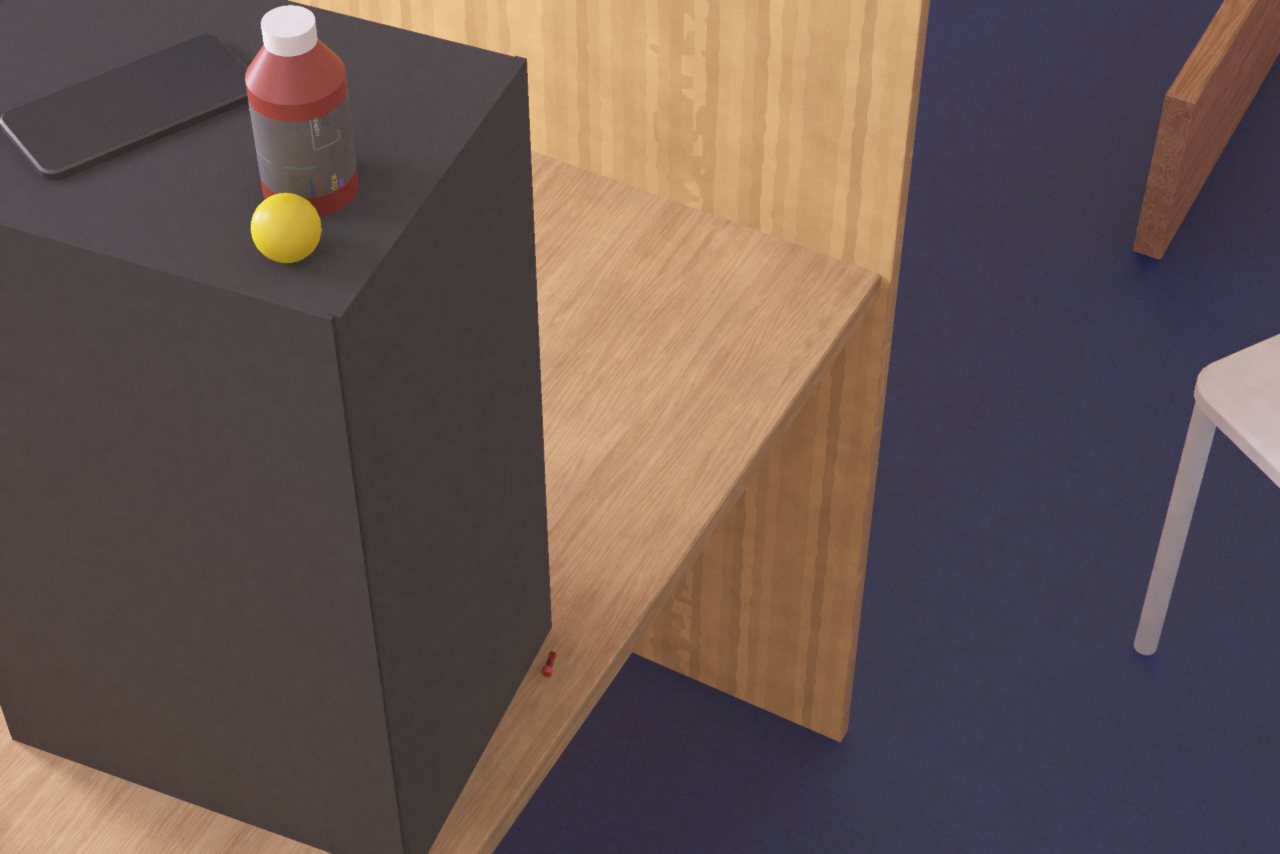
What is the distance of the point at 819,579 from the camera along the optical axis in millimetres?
2498

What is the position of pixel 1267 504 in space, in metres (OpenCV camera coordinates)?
(0.822, 0.102, 2.946)

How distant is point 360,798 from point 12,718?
0.313 m

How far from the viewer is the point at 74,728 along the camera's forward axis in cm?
171.6

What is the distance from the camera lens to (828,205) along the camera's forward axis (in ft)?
6.961

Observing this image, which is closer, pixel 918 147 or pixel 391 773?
pixel 391 773

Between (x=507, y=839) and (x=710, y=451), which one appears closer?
(x=710, y=451)

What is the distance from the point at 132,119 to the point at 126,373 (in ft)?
0.510

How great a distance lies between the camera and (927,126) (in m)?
3.493

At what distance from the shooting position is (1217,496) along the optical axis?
9.698 ft

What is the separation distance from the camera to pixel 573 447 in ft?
6.523

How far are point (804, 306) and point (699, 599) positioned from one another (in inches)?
24.15

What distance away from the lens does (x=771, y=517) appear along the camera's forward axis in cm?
246.9

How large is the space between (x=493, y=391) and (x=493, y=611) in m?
0.213

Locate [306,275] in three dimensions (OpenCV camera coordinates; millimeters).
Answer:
(-191, -87, 1290)

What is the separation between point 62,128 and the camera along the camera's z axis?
137.0 centimetres

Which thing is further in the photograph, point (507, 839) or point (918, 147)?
point (918, 147)
